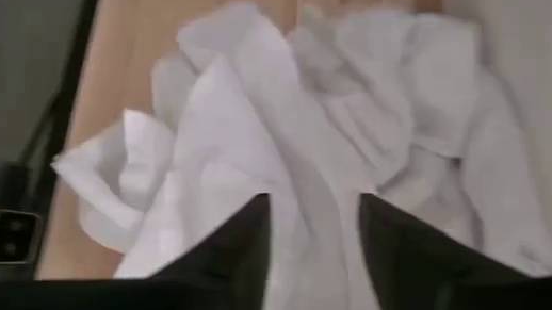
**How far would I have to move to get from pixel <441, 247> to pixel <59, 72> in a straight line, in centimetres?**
41.4 cm.

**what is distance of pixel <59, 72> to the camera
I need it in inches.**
14.5 in.

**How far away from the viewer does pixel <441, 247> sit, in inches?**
2.7 in.

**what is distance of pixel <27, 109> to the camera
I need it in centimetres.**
36.1 cm.

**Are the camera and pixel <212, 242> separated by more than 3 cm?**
Yes.

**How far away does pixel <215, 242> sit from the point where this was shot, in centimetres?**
7.1 cm.

